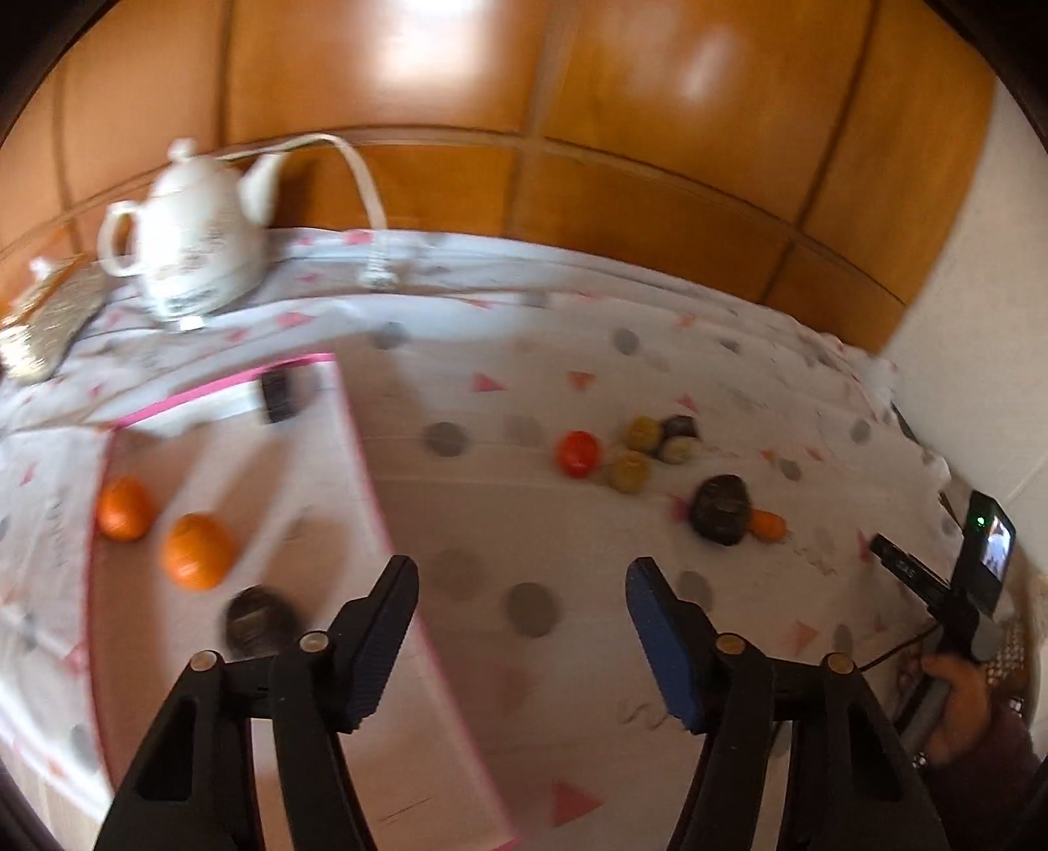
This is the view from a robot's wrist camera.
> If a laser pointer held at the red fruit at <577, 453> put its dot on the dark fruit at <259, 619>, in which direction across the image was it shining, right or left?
left
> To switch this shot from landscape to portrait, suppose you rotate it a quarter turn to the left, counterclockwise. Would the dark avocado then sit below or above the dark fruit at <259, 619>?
above
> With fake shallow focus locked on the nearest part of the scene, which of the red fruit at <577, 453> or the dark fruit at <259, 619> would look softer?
the red fruit
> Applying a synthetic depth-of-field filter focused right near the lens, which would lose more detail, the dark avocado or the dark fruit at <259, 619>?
the dark avocado
